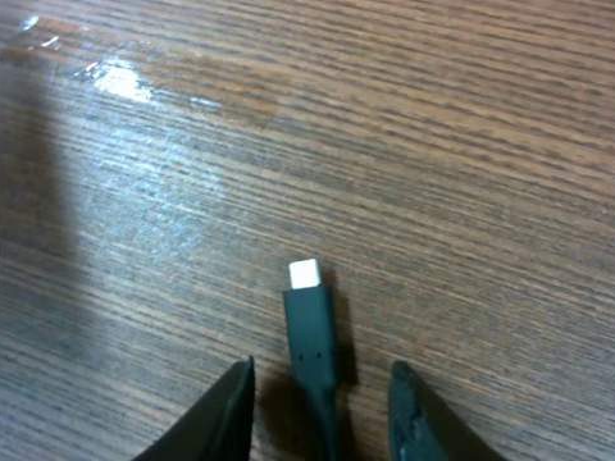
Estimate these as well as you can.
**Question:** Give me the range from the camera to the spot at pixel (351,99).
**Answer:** That's 11.1 cm.

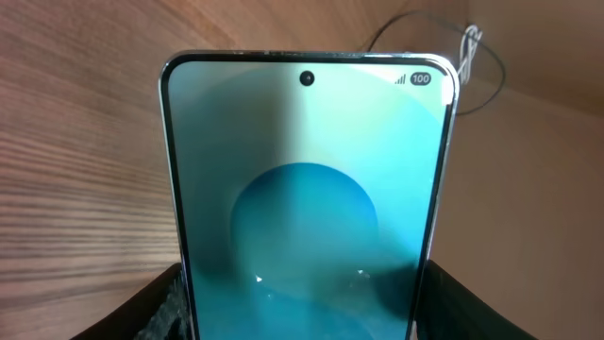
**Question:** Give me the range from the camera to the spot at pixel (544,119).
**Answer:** That's 78.8 cm.

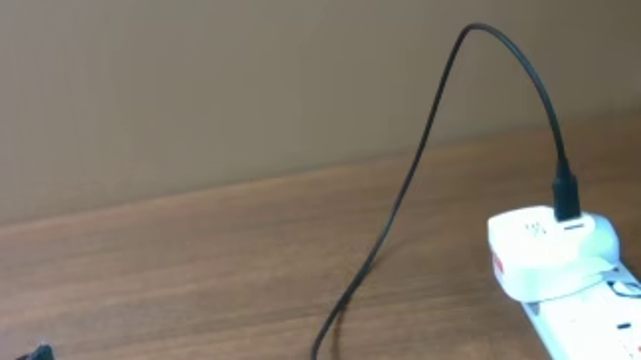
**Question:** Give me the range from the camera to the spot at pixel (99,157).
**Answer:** That's 63.8 cm.

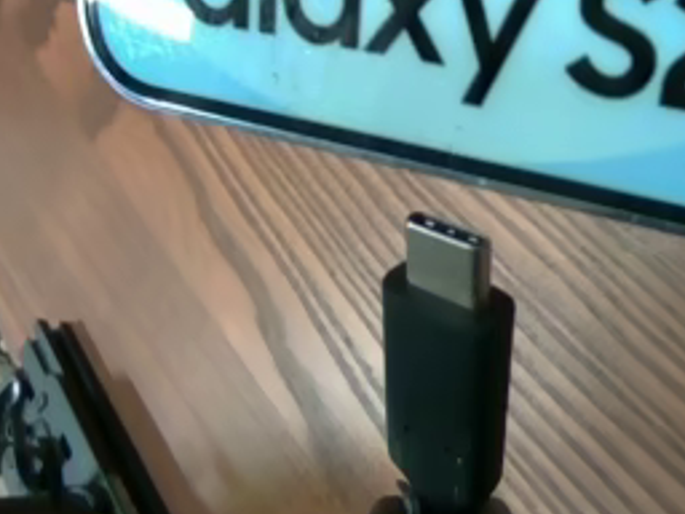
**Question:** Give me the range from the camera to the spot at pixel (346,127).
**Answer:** That's 7.0 cm.

